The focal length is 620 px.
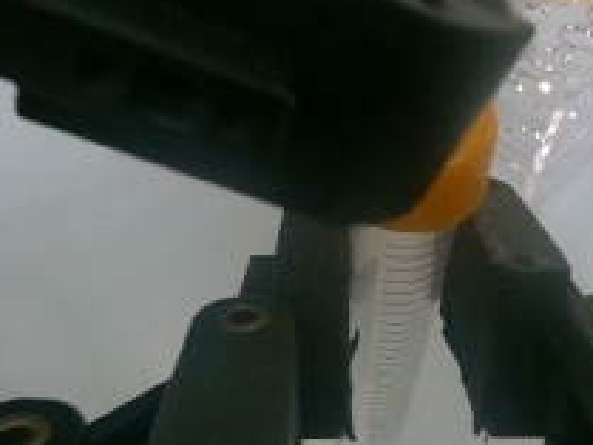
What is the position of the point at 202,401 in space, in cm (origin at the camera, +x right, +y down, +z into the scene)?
(-0.9, 1.7, 6.1)

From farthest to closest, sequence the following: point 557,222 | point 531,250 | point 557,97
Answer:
point 557,222
point 557,97
point 531,250

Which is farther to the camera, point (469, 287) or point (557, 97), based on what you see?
point (557, 97)

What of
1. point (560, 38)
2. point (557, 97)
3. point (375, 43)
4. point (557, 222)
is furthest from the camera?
point (557, 222)

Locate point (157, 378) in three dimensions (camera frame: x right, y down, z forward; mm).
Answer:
(-46, 52, 210)

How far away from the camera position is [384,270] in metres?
0.087

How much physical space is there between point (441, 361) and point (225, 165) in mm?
179

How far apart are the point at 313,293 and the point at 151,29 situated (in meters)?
0.041

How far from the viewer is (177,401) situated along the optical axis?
61 mm

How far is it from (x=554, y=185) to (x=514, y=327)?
0.216 metres

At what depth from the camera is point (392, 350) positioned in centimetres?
10.0

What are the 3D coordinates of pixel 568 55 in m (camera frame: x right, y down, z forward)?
(0.101, -0.062, 0.219)

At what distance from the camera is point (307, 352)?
3.09 inches

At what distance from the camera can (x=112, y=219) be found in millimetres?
258

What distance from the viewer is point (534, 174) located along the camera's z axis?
0.767 ft

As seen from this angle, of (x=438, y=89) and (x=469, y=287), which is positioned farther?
(x=469, y=287)

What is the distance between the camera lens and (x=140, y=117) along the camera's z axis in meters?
0.051

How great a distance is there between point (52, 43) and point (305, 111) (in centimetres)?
1.9

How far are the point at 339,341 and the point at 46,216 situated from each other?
0.209 m

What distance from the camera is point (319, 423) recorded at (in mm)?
81

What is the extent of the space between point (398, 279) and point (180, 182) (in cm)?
19.8

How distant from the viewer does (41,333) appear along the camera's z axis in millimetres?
222

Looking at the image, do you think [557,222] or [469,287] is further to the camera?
[557,222]
